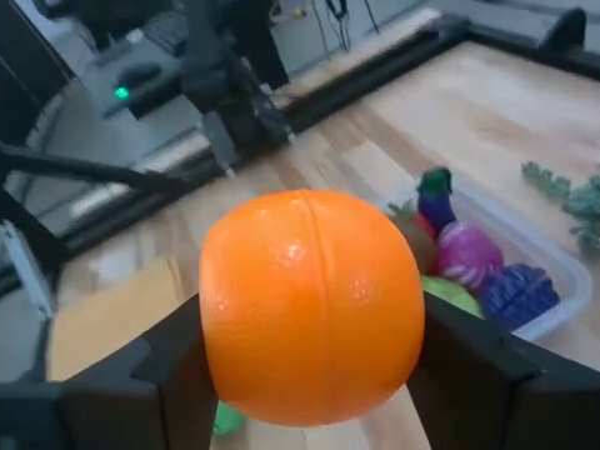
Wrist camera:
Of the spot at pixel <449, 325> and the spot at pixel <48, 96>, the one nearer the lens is the spot at pixel <449, 325>.
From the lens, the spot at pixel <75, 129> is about 384.6 cm away.
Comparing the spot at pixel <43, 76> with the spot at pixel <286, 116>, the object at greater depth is the spot at pixel <43, 76>.
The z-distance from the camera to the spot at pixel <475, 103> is 52.9 cm.
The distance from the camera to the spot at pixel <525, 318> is 27.1 cm.
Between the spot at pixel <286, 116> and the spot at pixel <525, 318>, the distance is 46.8 cm.
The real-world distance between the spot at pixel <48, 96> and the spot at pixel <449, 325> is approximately 536.7 cm.
